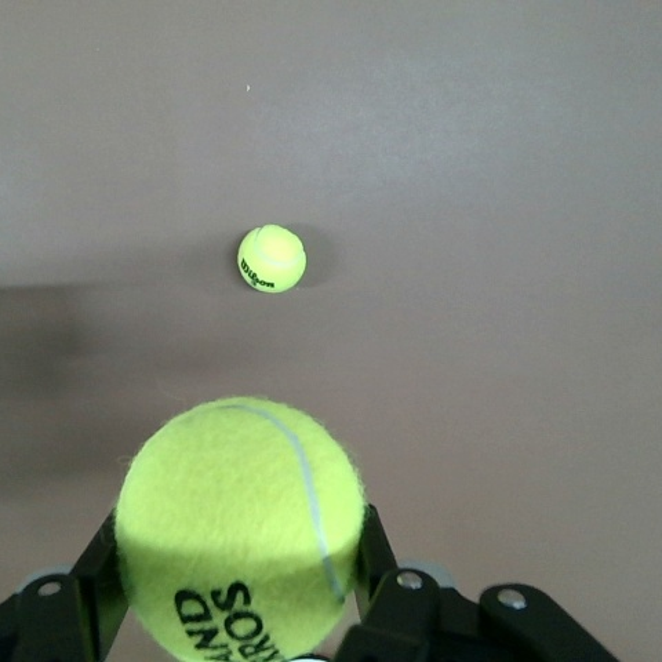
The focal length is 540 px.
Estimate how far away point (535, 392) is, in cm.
60.3
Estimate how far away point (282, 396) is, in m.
0.613
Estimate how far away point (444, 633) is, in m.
0.103
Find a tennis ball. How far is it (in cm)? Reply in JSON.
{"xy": [240, 506], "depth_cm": 11.2}
